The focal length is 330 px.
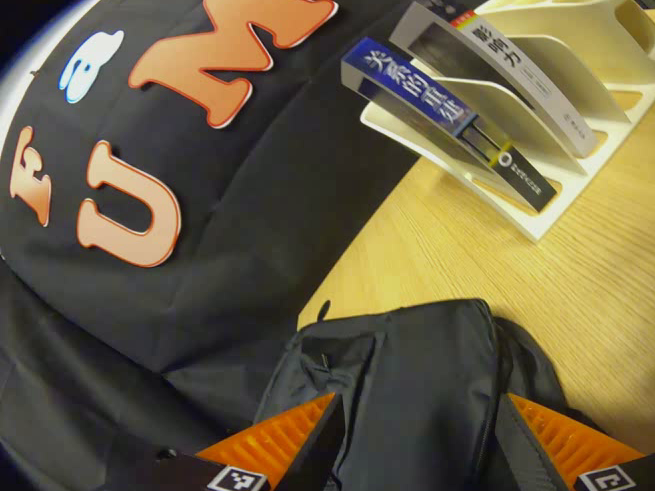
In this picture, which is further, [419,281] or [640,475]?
[419,281]

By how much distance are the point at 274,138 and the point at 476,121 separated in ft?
1.591

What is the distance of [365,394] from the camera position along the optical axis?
0.977 feet

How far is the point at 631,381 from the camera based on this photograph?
10.9cm

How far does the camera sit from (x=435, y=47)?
266 mm

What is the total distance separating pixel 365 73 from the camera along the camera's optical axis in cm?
22.7

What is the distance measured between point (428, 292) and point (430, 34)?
1.108ft

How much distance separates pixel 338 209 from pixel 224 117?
0.353 metres

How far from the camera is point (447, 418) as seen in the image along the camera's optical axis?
18.9 centimetres

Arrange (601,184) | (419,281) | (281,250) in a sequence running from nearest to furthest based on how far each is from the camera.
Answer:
1. (601,184)
2. (419,281)
3. (281,250)

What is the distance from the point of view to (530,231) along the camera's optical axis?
9.93 inches

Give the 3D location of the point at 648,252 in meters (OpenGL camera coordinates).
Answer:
(0.219, 0.001, -0.139)

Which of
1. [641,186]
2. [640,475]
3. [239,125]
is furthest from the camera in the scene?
[239,125]

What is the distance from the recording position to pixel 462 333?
22.7 cm

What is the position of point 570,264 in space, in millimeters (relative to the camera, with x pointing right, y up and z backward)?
(194, -14, -203)

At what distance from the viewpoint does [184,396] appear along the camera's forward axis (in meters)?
0.910

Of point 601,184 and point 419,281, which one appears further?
point 419,281

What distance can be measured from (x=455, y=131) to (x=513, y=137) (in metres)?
0.098

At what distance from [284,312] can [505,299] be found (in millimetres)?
703

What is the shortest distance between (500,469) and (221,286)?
0.803m

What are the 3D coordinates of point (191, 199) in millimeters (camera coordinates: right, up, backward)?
(-330, 127, -712)

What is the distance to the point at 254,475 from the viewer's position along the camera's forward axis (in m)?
0.069

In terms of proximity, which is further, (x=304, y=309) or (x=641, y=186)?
(x=304, y=309)
